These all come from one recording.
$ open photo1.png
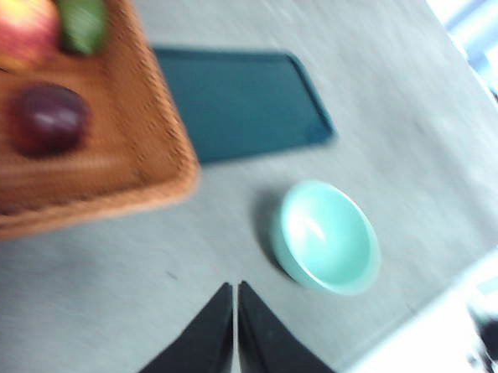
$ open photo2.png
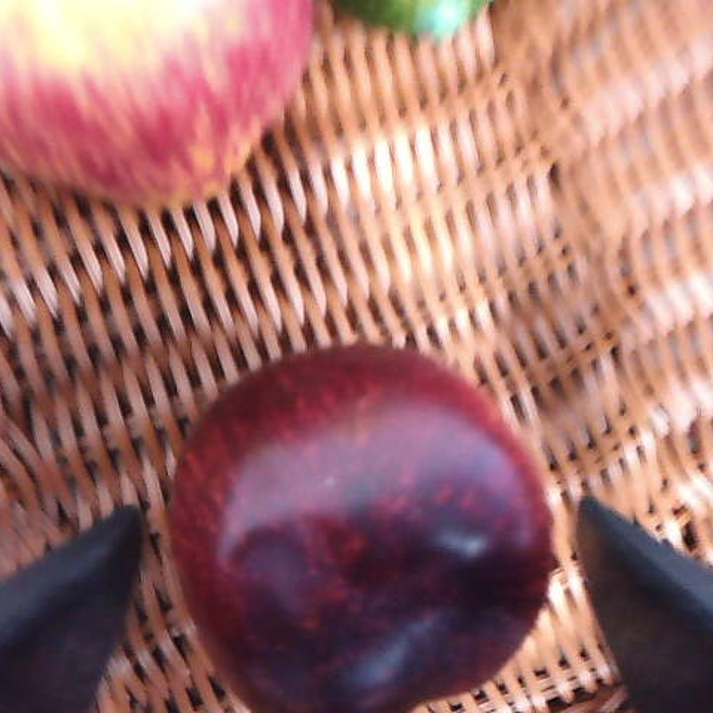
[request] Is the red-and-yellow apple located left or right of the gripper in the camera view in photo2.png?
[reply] Left.
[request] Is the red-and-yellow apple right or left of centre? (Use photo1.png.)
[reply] Left.
